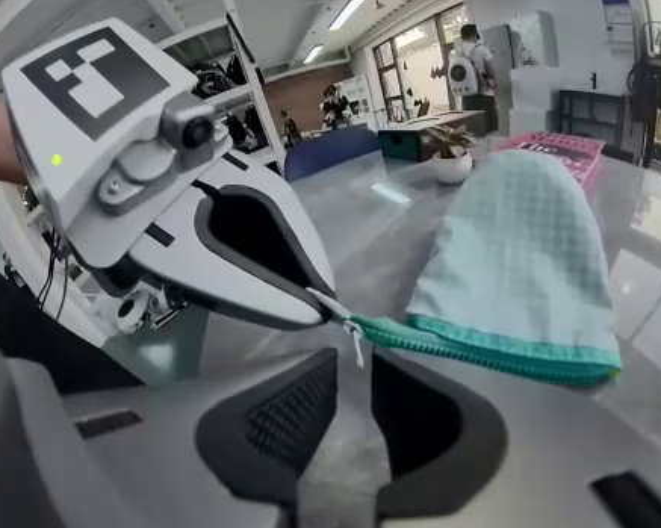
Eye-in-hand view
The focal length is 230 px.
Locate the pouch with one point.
(522, 245)
